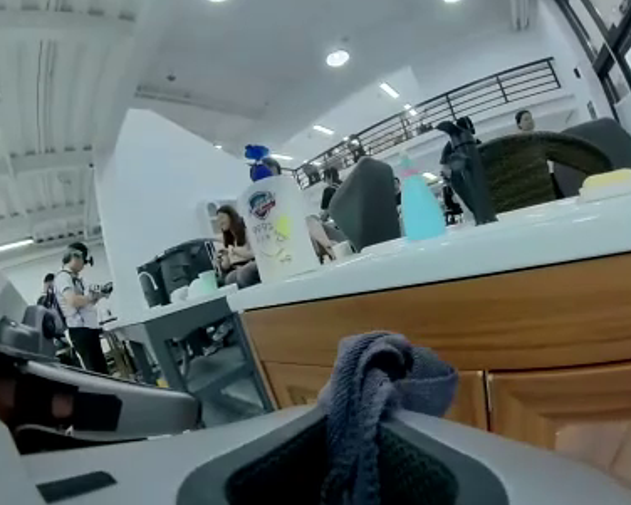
Give the depth of the cloth at (370,398) relative to the camera. Round it.

About 8 centimetres from the camera.

how far away is the spot at pixel (220,182) from the camera in this shot
Round it.

About 429 centimetres.

How far would I have to move to get from the cloth at (370,398) to the spot at pixel (220,182) in a straight line? Round it.

My estimate is 469 centimetres.

Can you tell how far the spot at pixel (193,373) is from the camera? Round it.

Roughly 109 centimetres from the viewpoint.

The spot at pixel (395,314) vs the spot at pixel (239,398): is the first one farther from the camera? Write 1 for yes and 0 for no.

0

From the camera, how far is the spot at pixel (210,264)? Round it.

That's 266 centimetres.

What is the direct line distance between the spot at pixel (247,294) and the spot at pixel (210,264)? Round it.

Approximately 256 centimetres.

